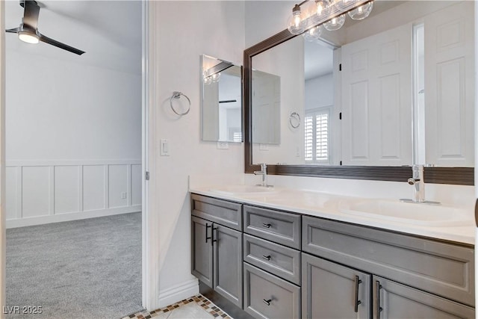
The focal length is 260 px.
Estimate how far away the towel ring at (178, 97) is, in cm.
190.5
